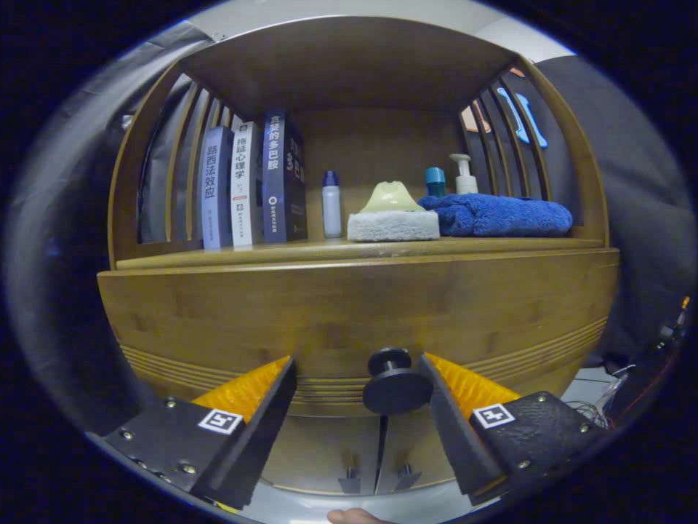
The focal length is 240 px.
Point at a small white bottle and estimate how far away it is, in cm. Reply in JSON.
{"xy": [330, 180], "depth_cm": 39.7}
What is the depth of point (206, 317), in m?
0.147
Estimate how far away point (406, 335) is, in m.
0.152
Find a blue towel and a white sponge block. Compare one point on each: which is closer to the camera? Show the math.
Blue towel: at (475, 215), depth ≈ 20.8 cm
White sponge block: at (378, 226), depth ≈ 16.8 cm
Depths: 16.8 < 20.8
Closer to the camera: white sponge block
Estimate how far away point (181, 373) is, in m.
0.156
